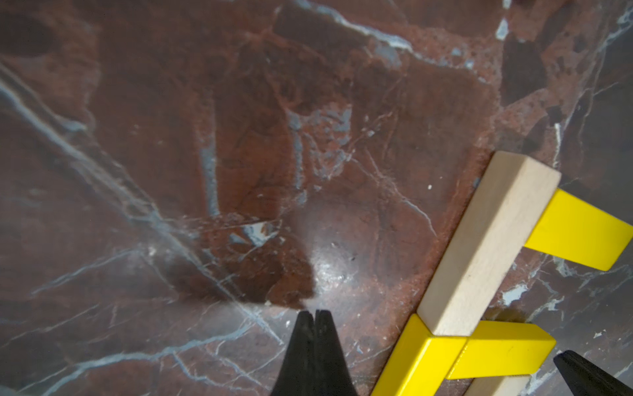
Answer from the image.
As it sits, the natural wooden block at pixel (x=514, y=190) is 1.5 cm tall.
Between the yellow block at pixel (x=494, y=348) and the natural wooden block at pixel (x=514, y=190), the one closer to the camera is the natural wooden block.
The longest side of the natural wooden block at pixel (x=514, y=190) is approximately 8.8 cm.
